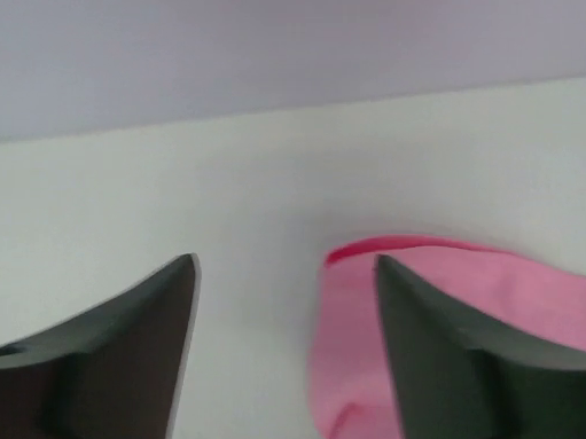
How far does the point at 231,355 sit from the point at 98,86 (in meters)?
0.194

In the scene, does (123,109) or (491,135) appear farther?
(123,109)

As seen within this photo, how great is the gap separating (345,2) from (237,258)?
16.6 cm

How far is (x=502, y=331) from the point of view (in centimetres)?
8.3

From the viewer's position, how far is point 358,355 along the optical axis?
254 mm

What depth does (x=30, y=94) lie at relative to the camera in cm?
30.2

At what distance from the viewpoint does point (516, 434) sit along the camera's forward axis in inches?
2.30

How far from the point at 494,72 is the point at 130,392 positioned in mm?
258

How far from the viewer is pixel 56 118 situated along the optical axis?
339 mm

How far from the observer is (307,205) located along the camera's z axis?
0.945 ft

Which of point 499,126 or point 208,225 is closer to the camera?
point 499,126

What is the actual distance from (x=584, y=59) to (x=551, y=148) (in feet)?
0.170

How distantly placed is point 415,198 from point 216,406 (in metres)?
0.179

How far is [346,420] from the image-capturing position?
249mm

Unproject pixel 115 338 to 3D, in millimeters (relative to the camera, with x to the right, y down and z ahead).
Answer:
(-32, 22, 81)

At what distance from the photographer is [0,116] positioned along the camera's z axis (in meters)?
0.338

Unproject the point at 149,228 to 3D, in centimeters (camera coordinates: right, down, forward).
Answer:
(-10.3, 0.7, 32.3)

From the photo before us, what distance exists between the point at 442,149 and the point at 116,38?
0.636ft

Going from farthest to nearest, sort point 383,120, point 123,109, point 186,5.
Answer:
1. point 123,109
2. point 383,120
3. point 186,5

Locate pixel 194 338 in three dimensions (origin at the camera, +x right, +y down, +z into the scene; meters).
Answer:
(-0.065, 0.079, 0.297)

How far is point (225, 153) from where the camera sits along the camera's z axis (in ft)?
1.031

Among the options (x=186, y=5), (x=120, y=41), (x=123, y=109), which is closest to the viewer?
(x=186, y=5)

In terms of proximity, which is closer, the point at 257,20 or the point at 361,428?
the point at 257,20
